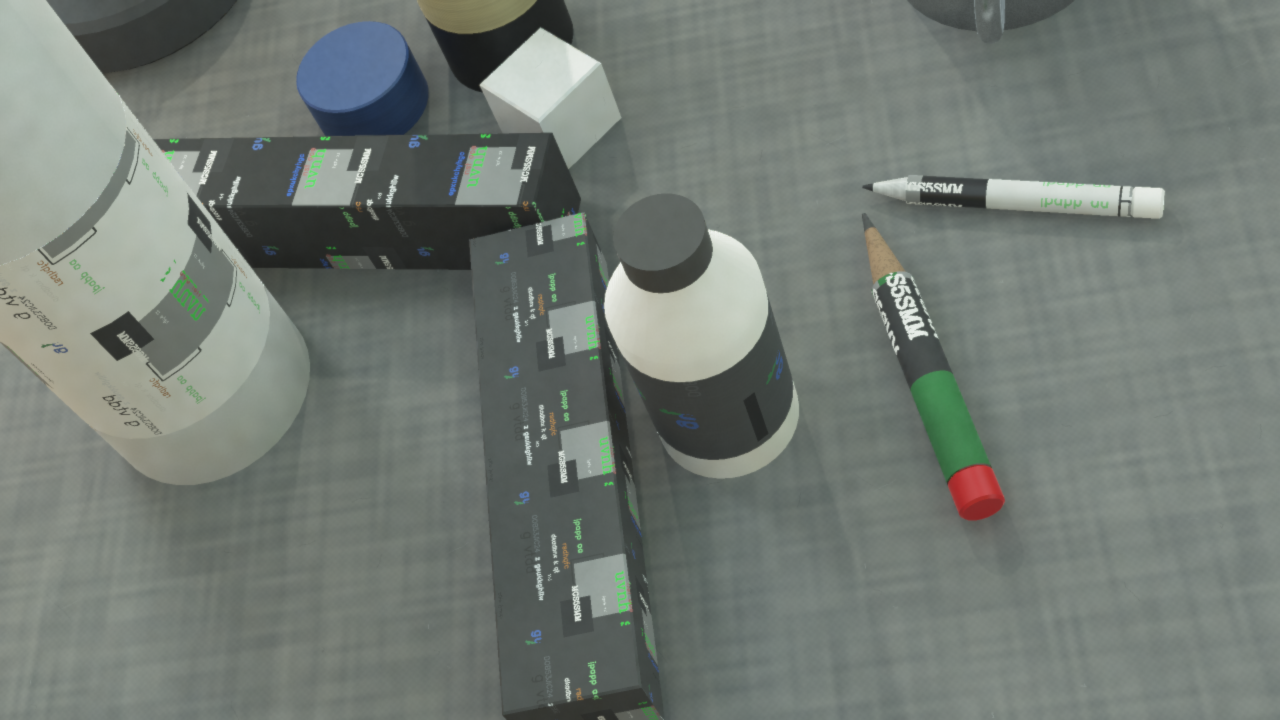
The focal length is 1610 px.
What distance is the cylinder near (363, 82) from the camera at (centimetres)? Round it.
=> 71 centimetres from the camera.
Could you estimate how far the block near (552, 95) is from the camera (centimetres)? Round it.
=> Its depth is about 66 centimetres.
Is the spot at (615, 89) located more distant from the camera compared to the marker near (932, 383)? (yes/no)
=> Yes
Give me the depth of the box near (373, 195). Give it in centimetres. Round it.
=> Somewhere near 65 centimetres.
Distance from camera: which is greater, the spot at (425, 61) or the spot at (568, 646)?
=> The spot at (425, 61) is deeper.
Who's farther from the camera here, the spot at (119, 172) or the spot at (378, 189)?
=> The spot at (378, 189), I'd say.
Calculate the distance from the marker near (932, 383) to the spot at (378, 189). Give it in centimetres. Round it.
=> It's about 23 centimetres.
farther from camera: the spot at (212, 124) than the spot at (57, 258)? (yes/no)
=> Yes
